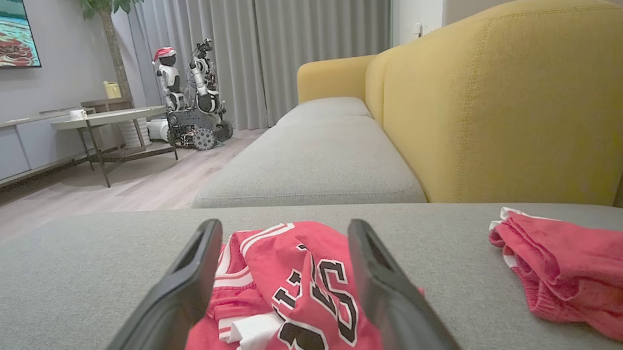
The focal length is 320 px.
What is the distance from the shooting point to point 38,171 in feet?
6.83

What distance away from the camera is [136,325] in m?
0.07

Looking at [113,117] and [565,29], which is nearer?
[565,29]

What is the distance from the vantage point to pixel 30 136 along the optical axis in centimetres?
200.9

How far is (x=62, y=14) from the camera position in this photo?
2.64 meters

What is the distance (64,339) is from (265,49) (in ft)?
12.35

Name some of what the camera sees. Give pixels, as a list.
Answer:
- jersey (287, 307)

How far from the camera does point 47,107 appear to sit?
2440 millimetres

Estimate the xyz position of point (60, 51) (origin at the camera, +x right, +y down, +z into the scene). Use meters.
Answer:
(-2.143, -1.068, 2.606)

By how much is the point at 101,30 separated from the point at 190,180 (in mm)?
2228

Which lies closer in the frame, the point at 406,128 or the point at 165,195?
the point at 406,128

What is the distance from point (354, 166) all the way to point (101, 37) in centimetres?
347.1

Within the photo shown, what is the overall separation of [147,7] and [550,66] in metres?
4.20

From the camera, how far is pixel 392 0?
10.868 feet

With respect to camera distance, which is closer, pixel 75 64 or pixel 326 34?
pixel 75 64

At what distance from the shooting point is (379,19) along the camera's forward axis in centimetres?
351.3

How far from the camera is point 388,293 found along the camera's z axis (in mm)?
79

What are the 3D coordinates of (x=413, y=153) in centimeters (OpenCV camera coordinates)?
(27.8, -5.7, 91.7)
